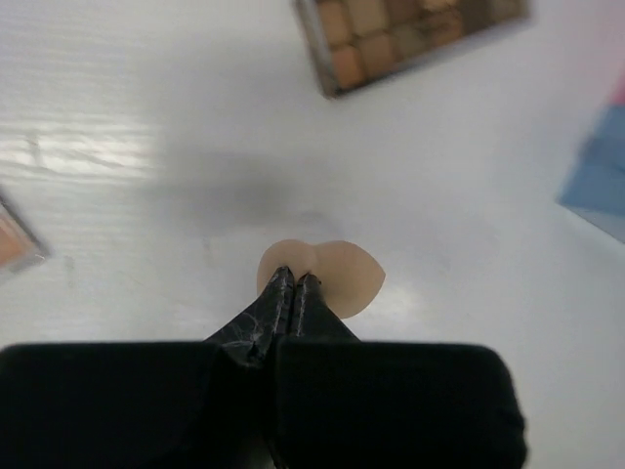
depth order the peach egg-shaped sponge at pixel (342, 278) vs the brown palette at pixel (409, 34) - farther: The brown palette.
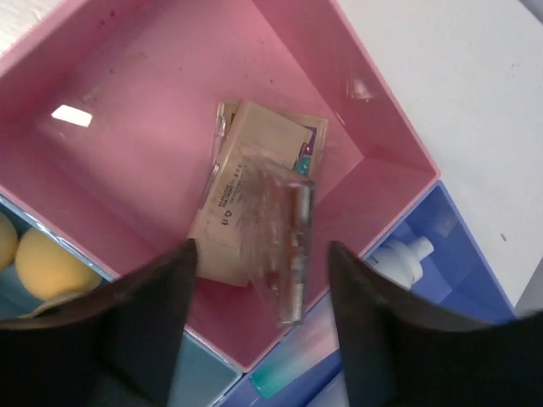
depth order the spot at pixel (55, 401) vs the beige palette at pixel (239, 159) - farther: The beige palette at pixel (239, 159).
